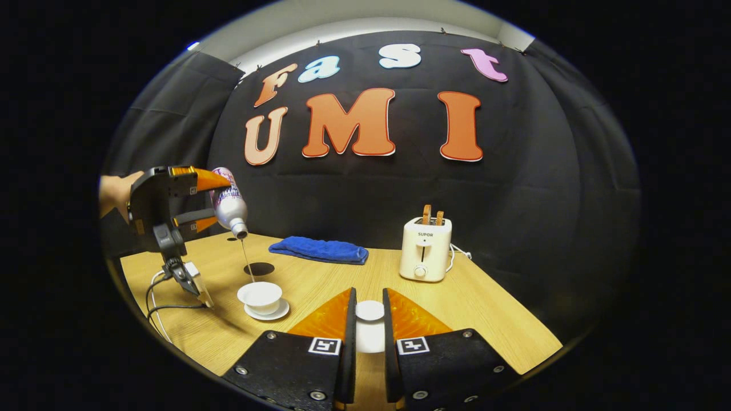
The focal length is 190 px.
In the real scene, pixel <338, 108> and pixel <227, 220> are separated by 60.8 cm, point to point.
Of pixel <227, 220> and pixel <439, 160>, the more distant from the viewpoint is pixel <439, 160>.
A straight line from pixel <447, 80> to pixel <474, 125> would be 23.6 cm long.
The estimated distance from pixel <439, 160> to pixel <438, 216> is 22.8 cm.
